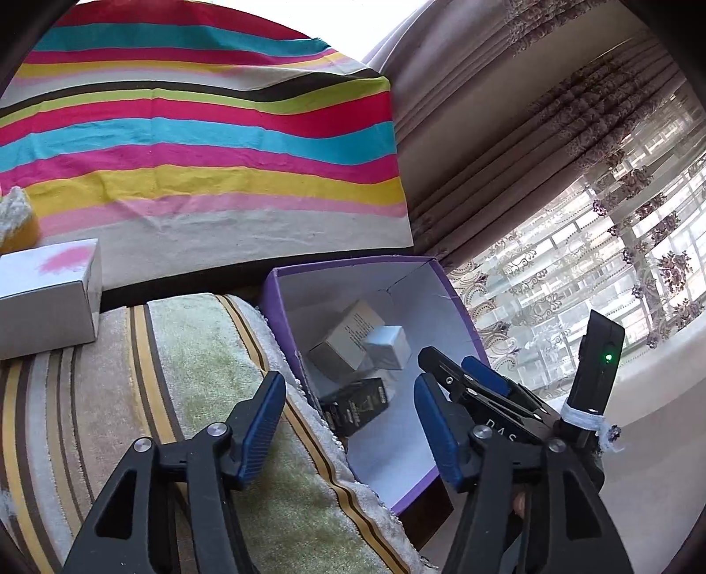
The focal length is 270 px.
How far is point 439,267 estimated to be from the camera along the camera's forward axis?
0.417 metres

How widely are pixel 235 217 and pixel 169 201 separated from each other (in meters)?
0.065

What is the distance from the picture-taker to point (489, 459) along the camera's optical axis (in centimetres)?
6.1

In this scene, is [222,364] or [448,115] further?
[448,115]

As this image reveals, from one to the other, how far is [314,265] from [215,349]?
0.146 m

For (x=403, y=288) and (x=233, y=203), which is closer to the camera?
(x=233, y=203)

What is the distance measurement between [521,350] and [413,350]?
758mm

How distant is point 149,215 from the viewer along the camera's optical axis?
0.558ft

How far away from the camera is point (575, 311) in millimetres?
756

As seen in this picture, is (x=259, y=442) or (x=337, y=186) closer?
(x=259, y=442)

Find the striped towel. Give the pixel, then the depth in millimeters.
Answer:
(199, 398), 100 millimeters

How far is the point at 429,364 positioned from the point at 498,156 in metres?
0.939

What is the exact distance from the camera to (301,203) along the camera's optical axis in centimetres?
29.4

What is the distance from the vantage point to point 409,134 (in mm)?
628

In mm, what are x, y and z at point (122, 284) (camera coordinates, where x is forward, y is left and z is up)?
(140, 155, 15)

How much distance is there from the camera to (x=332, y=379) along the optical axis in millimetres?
335

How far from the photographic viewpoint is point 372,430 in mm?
340

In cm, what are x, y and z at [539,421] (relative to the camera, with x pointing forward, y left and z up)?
(12.8, -12.0, -7.2)
